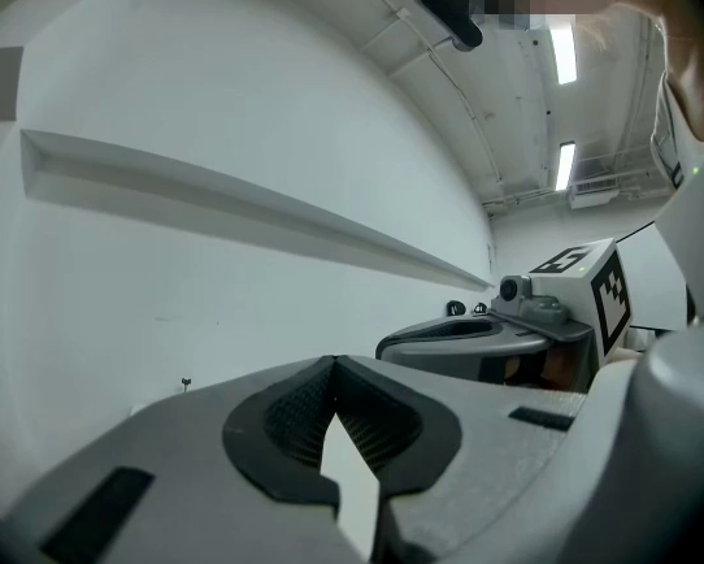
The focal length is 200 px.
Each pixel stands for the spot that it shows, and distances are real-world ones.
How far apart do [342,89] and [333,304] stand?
4.190 ft

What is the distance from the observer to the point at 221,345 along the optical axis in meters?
0.596

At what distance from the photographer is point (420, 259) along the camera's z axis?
62.04 inches

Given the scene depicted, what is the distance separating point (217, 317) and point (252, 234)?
0.337 metres

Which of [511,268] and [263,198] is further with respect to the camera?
[511,268]

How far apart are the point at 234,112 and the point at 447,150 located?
9.183 ft

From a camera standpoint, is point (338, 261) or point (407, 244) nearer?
point (338, 261)

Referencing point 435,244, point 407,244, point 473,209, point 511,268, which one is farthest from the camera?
point 511,268

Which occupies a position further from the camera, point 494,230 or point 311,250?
point 494,230

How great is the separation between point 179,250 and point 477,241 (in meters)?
3.465

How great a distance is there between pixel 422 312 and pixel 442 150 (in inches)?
79.76

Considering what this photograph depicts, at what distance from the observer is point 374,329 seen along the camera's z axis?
1.190 m

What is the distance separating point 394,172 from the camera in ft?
3.810

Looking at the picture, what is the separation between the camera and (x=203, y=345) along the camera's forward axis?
21.73 inches

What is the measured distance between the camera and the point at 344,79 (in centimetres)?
88.6

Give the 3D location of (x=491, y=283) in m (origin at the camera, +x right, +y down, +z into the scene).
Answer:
(2.787, 0.091, 3.562)

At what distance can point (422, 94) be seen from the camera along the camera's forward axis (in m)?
1.553

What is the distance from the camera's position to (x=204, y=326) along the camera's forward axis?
0.559 meters

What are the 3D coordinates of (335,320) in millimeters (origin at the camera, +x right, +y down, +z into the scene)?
(-79, 192, 970)

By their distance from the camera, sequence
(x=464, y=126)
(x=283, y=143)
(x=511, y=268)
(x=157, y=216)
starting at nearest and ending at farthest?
(x=157, y=216), (x=283, y=143), (x=464, y=126), (x=511, y=268)

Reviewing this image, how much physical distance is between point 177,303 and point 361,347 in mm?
914

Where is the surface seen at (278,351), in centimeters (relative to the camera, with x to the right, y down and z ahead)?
(-29.2, 28.9, 75.1)

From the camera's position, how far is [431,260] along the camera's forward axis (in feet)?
5.280
